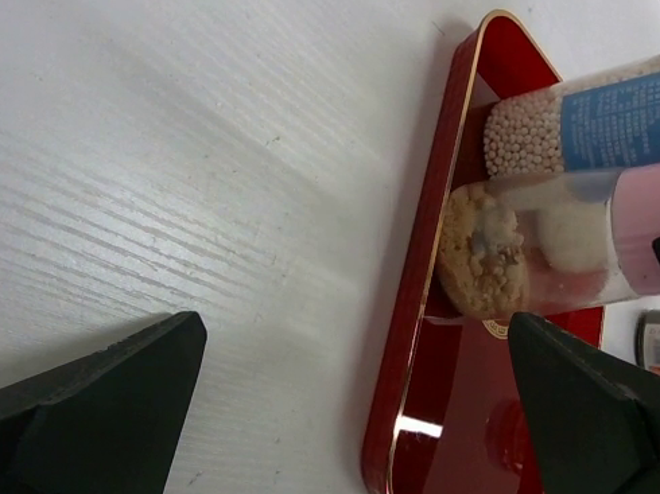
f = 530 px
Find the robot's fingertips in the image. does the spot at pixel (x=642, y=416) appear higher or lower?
lower
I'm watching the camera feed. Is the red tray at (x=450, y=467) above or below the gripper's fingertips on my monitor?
below
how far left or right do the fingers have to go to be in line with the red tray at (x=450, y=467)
41 millimetres to the right
